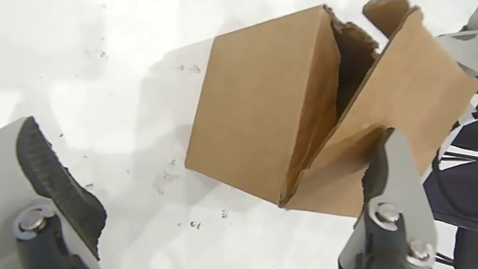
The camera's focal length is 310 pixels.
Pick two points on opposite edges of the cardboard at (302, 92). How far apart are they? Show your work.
True span ~ 12.6 cm
Edges: (206, 70), (450, 128)
Span in the image = sqrt((450 - 206)**2 + (128 - 70)**2) = 251 px
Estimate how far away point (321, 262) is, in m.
0.26
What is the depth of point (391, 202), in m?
0.09
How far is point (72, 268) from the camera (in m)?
0.07
